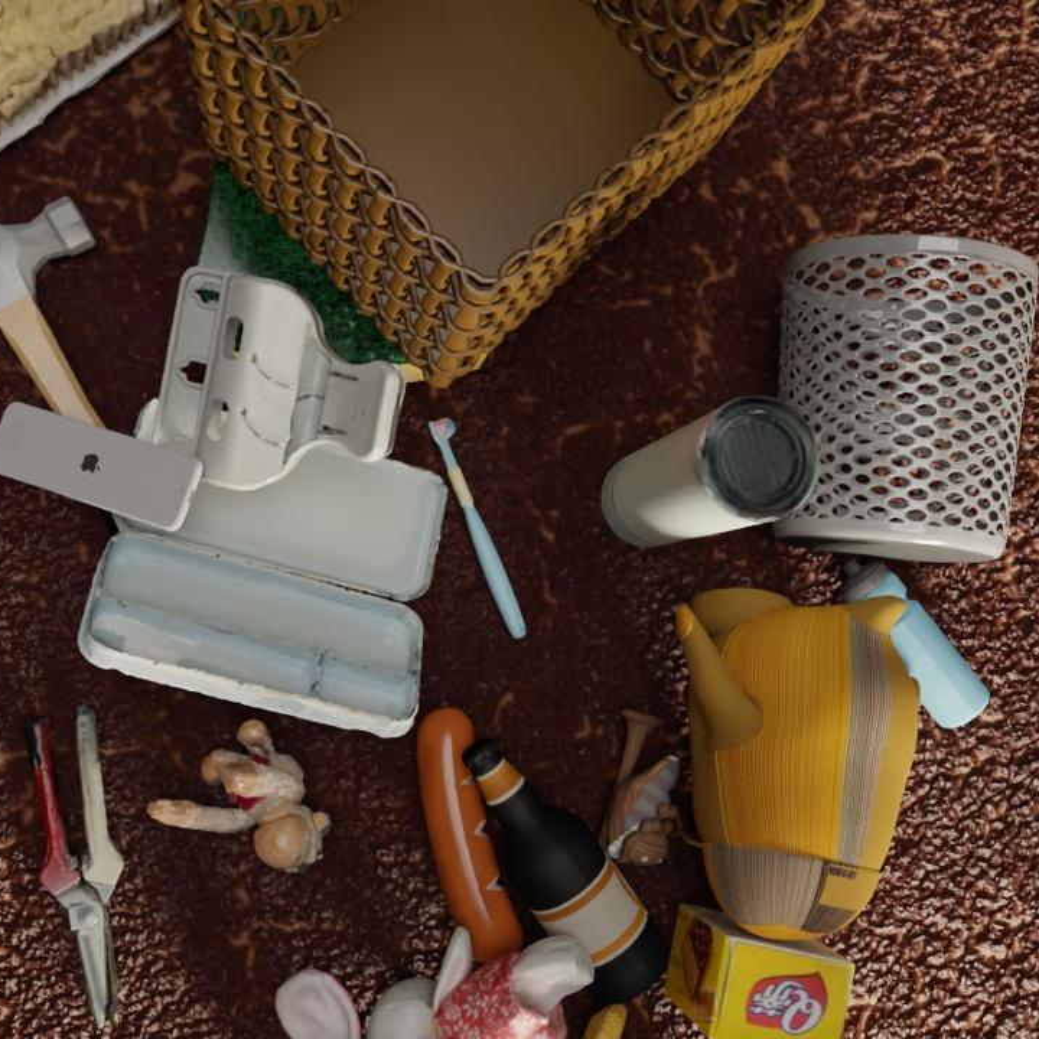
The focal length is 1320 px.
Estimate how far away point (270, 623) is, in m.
0.787
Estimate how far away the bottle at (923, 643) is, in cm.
89.2
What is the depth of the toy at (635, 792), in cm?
85.4
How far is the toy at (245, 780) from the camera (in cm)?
81.9
